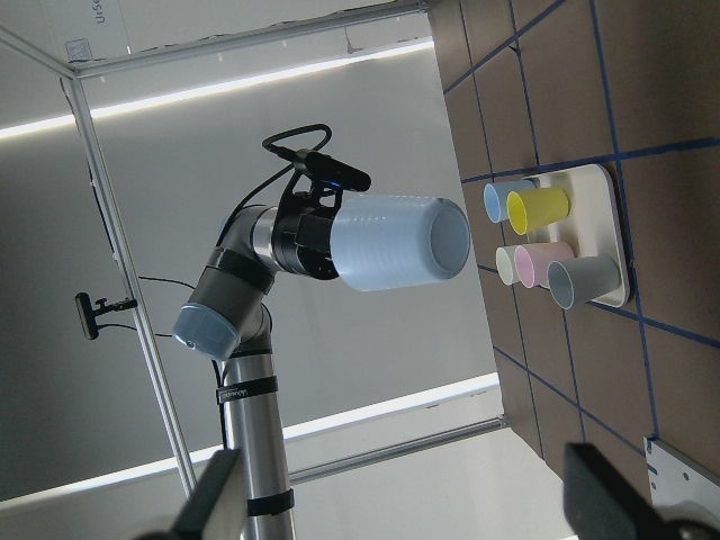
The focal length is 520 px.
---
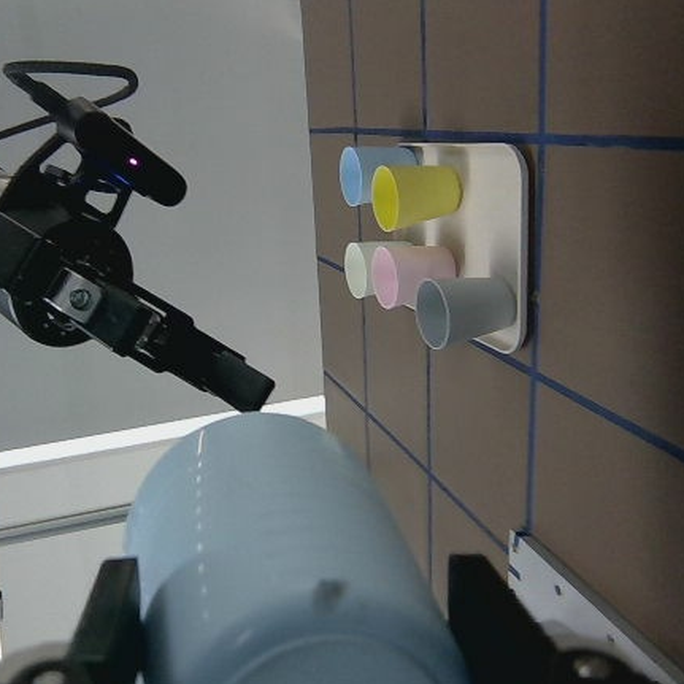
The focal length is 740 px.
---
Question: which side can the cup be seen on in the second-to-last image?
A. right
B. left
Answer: A

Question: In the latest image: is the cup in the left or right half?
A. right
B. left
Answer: A

